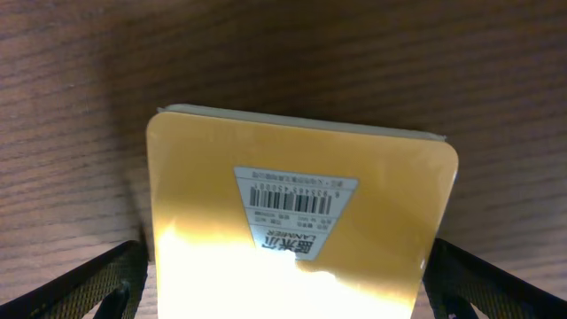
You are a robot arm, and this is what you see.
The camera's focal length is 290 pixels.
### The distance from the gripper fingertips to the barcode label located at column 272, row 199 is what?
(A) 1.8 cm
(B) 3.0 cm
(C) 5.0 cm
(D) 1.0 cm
(B) 3.0 cm

